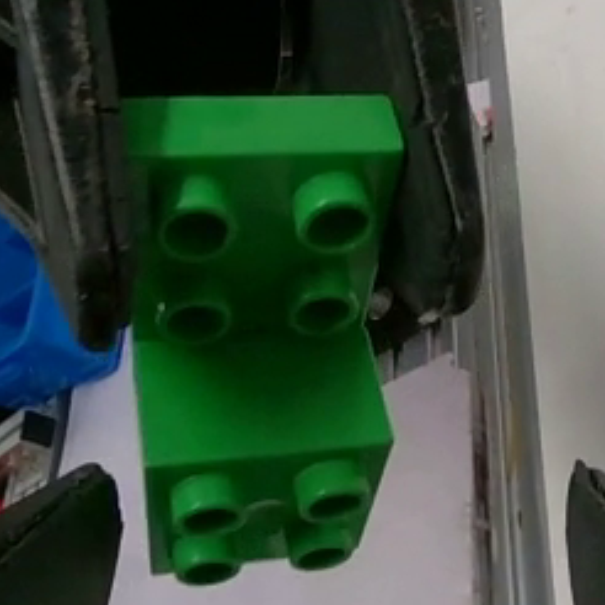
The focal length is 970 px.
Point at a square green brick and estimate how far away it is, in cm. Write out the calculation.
Pixel: (266, 434)
Edge pixels: (147, 464), (392, 442)
Size in the image = √((392 − 147)² + (464 − 442)²) = 246 px
Actual size ≈ 2.9 cm
Depth = focal length × actual size ÷ size in the image = 970 × 2.9 ÷ 246 = 11.4 cm
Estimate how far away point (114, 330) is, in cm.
10.1
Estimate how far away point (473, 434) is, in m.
0.470
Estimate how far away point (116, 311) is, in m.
0.099
